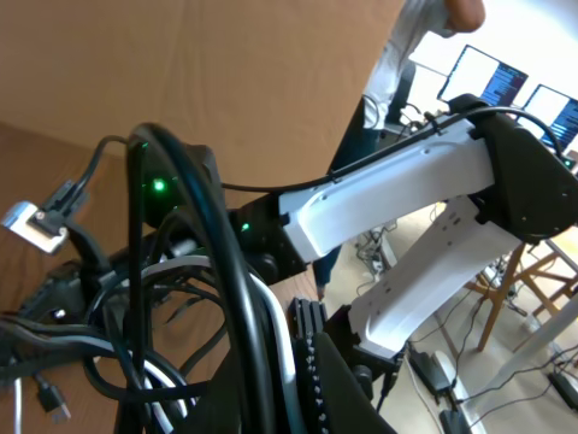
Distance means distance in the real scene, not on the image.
Estimate the distance that separates the spot at (x=568, y=121) and the spot at (x=252, y=217). Roughly is fine.
337 centimetres
how about the spot at (x=252, y=217), is it farther than 20 centimetres from the camera
(Y/N)
Y
Tell me the distance between the camera and the spot at (x=470, y=369). Roughly is fine.
202 centimetres
